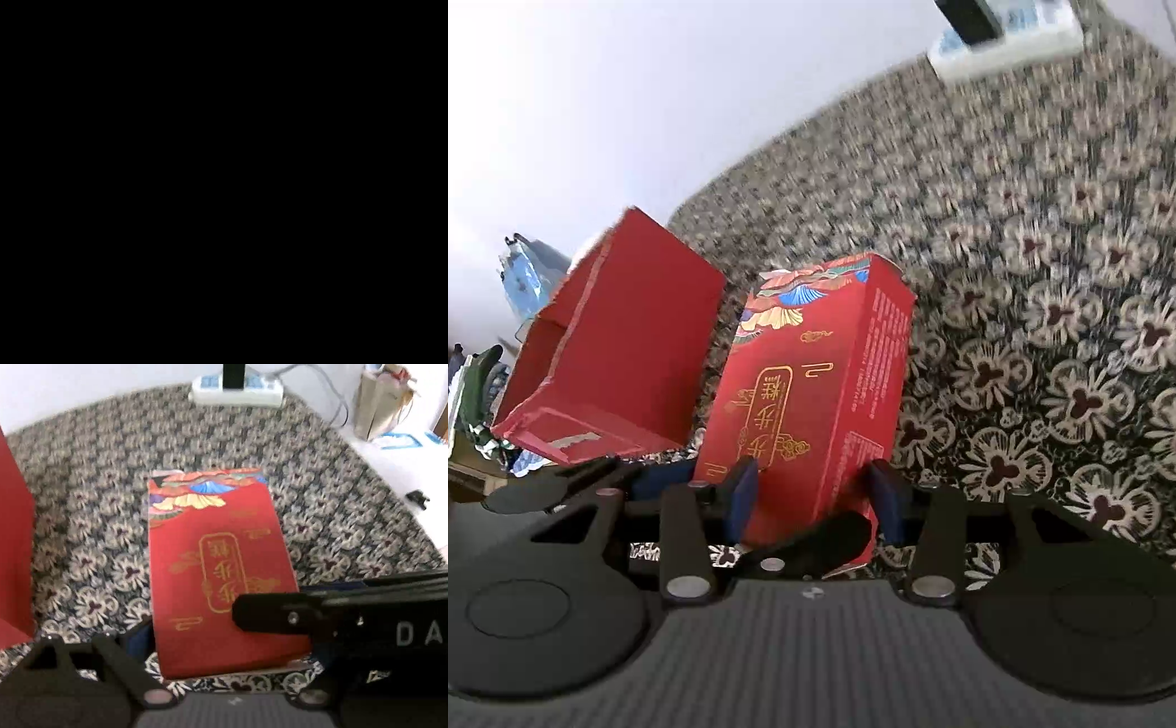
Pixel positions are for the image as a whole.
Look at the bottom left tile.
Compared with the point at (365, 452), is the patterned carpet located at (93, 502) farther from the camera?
No
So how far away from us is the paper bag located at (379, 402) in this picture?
Roughly 0.561 m
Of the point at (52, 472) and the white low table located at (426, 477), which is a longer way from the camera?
The white low table located at (426, 477)
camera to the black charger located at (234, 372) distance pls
Roughly 0.381 m
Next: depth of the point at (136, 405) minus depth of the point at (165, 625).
Roughly 0.317 m
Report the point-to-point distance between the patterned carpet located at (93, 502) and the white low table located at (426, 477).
Roughly 0.816 m
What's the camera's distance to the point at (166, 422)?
Roughly 0.402 m
